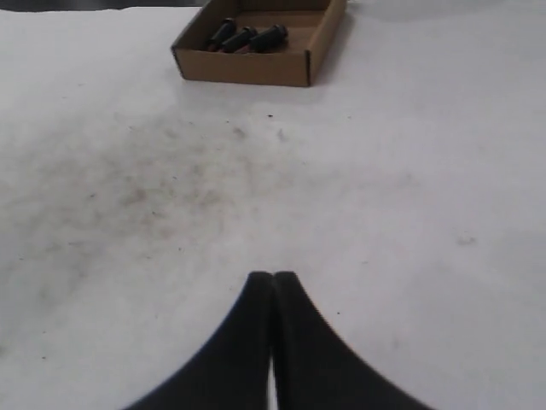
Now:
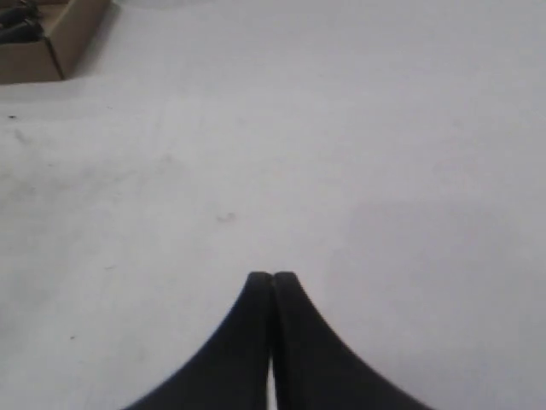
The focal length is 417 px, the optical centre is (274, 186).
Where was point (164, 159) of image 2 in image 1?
[401, 173]
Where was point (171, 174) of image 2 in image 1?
[409, 189]
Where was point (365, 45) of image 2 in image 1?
out of view
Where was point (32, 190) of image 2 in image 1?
[291, 182]
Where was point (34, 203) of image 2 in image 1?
[294, 194]
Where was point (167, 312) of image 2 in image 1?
[413, 314]
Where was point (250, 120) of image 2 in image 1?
[486, 146]
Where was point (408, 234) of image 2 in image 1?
out of view
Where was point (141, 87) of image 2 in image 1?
[376, 101]
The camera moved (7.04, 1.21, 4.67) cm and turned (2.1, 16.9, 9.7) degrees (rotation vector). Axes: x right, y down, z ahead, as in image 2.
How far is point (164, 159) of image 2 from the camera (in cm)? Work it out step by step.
Same point in image 1: (401, 173)
Lens distortion: small
Without the rotation = (401, 173) rotated by (-2.1, -16.9, -9.7) degrees = (272, 178)
Parallax in x = 272 - 164 = 108 px
Pixels from centre = 272 - 274 = -2 px
Depth = (focal length * move right - pixels from centre * move ahead) / parallax = (417 * 7.04 - (-2) * 4.67) / 108 = (2935.68 - (-9.34)) / 108 = 2945.02 / 108 = 27.3 cm
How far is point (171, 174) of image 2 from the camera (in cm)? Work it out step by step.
Same point in image 1: (409, 189)
Lens distortion: small
Without the rotation = (409, 189) rotated by (-2.1, -16.9, -9.7) degrees = (282, 192)
Parallax in x = 282 - 171 = 111 px
Pixels from centre = 282 - 274 = 8 px
Depth = (focal length * move right - pixels from centre * move ahead) / parallax = (417 * 7.04 - 8 * 4.67) / 111 = (2935.68 - 37.36) / 111 = 2898.32 / 111 = 26.1 cm
